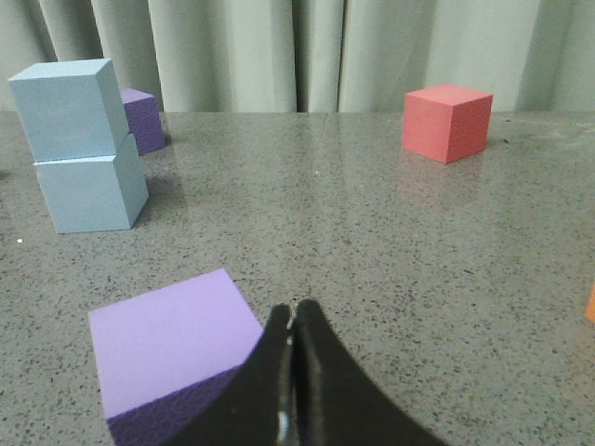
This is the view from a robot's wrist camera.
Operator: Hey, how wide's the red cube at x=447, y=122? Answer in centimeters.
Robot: roughly 9 centimeters
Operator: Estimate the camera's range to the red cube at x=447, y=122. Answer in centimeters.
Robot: It's roughly 44 centimeters from the lens.
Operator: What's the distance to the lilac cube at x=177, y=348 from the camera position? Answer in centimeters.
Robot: Maybe 17 centimeters.
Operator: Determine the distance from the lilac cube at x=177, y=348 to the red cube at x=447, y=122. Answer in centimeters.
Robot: I'd say 36 centimeters.
